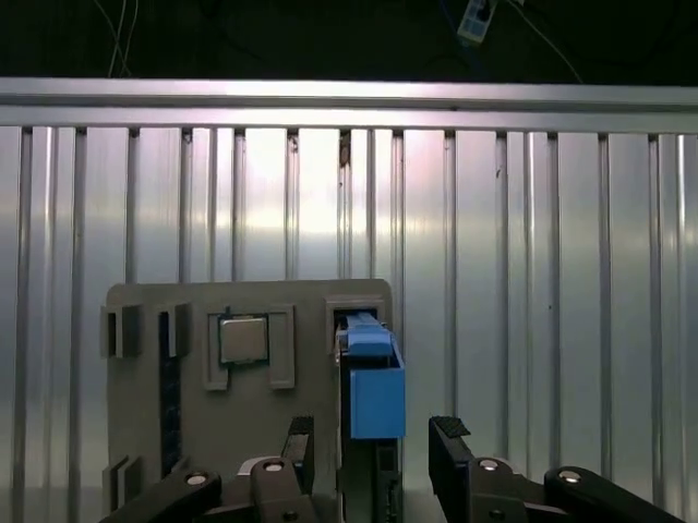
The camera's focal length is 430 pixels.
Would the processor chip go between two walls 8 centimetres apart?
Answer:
yes
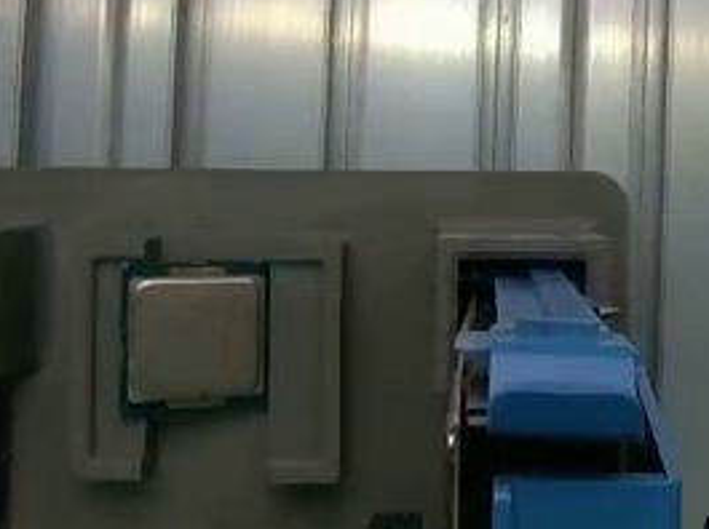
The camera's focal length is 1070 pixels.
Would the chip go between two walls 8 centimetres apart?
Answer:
yes
